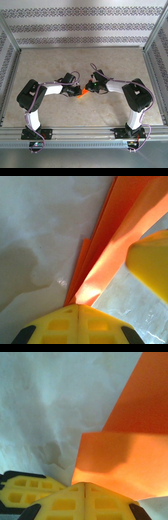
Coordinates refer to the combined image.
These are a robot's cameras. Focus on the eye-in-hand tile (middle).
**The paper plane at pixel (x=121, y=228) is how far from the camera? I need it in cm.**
About 10.3 cm.

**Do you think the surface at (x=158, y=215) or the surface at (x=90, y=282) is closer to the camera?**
The surface at (x=90, y=282).

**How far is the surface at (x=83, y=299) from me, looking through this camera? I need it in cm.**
About 9.5 cm.

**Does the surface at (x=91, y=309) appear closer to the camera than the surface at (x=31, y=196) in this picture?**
Nope.

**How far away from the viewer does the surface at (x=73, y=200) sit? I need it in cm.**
About 7.6 cm.

